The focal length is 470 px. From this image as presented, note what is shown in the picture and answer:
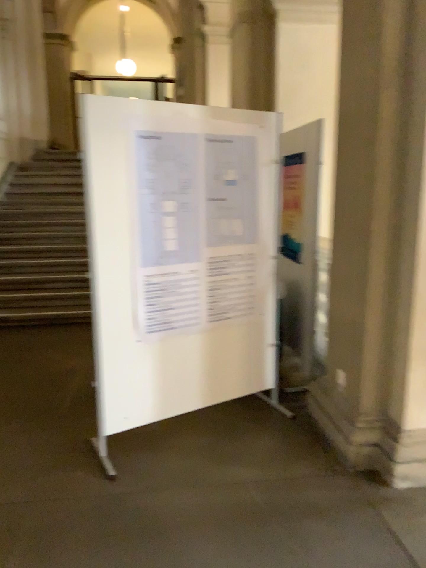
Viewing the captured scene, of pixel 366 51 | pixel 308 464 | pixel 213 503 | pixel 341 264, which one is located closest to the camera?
pixel 213 503

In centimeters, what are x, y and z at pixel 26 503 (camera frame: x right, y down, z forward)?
(-90, 107, 226)

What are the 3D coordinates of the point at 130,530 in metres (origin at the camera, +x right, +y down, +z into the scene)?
(-0.37, 1.09, 2.07)

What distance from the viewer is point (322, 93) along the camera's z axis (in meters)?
4.55

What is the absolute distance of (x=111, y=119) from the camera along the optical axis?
7.75ft

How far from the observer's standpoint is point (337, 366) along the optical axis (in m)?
2.87

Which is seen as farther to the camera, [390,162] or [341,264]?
[341,264]

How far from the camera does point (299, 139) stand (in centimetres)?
407

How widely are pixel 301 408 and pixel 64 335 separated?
9.19 ft

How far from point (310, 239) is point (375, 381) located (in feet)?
4.29

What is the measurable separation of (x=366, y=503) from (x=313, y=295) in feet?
5.44

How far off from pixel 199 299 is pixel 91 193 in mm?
880

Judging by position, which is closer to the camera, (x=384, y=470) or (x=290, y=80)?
(x=384, y=470)

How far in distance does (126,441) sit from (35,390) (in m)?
1.14

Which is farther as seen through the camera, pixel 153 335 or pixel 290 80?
pixel 290 80

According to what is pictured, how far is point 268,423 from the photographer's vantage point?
9.90ft

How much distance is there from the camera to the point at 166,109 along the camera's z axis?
253 centimetres

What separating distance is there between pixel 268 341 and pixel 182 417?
0.75 meters

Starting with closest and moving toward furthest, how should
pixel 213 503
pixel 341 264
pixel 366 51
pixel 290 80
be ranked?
1. pixel 213 503
2. pixel 366 51
3. pixel 341 264
4. pixel 290 80

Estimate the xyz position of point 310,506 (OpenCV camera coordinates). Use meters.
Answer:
(0.46, 1.06, 2.23)

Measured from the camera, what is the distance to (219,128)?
2.68m

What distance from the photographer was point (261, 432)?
9.53 ft

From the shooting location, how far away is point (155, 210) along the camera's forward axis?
2.56m
